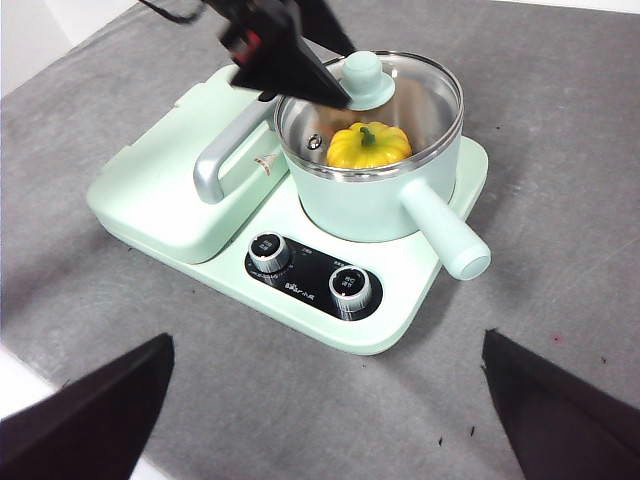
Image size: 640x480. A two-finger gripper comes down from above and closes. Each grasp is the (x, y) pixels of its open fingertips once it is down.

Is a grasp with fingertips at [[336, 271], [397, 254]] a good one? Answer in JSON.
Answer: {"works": false, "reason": "slips"}

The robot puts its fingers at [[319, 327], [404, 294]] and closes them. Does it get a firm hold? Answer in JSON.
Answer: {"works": false, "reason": "slips"}

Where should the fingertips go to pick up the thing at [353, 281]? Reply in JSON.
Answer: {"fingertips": [[319, 299], [383, 284]]}

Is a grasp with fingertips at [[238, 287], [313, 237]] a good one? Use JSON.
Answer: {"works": false, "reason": "blocked"}

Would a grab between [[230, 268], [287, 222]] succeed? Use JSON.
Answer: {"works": false, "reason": "blocked"}

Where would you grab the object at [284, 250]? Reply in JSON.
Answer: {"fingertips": [[255, 229], [288, 283]]}

